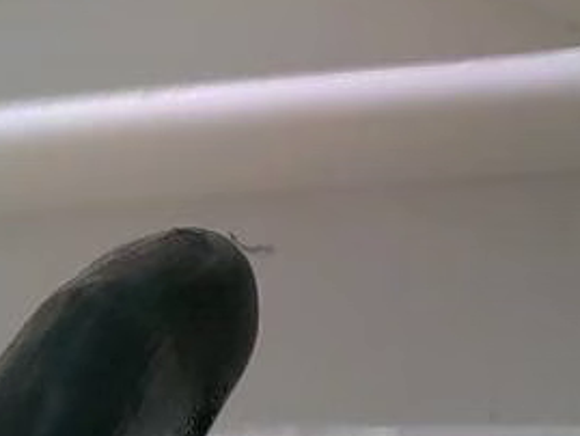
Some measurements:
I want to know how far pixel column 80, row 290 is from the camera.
Around 7.7 cm.
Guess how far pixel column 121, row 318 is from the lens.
Around 7.5 cm.
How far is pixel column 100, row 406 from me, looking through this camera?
Around 6.8 cm.
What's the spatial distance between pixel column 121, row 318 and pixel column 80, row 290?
Around 0.5 cm.
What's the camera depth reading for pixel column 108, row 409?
Around 6.9 cm.
